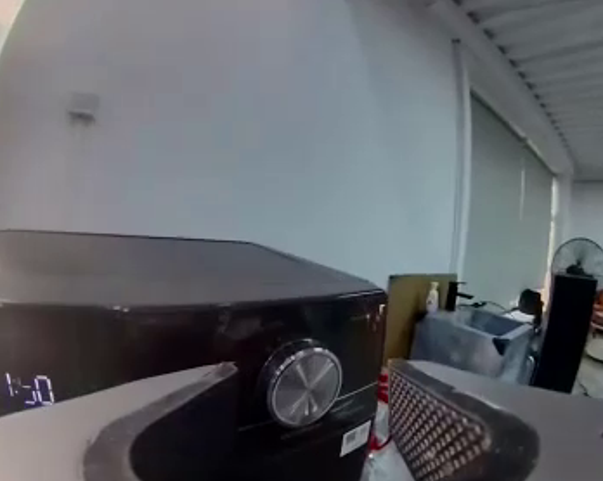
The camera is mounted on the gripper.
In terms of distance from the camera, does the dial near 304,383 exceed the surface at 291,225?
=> no
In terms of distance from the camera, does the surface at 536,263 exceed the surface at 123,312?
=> yes
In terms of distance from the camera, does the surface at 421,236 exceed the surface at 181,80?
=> yes
